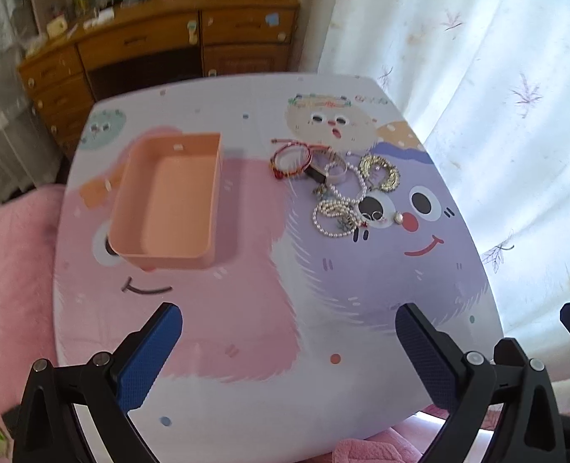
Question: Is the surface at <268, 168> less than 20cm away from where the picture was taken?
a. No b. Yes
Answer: a

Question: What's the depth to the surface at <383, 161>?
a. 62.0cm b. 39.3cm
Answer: b

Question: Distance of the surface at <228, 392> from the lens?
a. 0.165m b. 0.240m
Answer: b

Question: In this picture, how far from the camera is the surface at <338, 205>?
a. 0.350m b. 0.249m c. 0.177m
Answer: a

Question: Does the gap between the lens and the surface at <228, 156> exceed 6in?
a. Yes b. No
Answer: a

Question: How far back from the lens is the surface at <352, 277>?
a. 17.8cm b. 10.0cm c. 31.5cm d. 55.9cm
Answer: c

